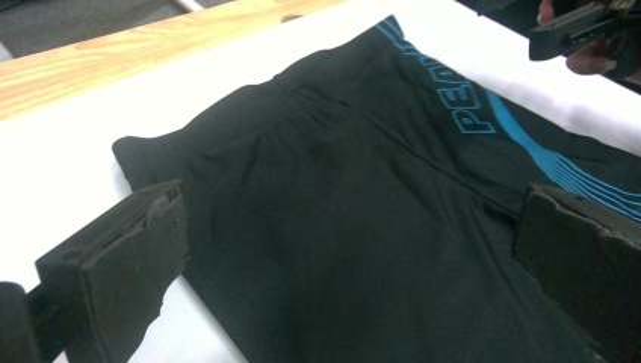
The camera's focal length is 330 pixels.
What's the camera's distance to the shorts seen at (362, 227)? 0.217 m.
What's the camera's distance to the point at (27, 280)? 0.165 m.
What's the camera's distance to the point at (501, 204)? 0.250 m.
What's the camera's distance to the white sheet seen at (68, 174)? 0.206 m.
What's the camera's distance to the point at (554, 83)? 0.416 m.
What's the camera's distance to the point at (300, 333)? 0.172 m.
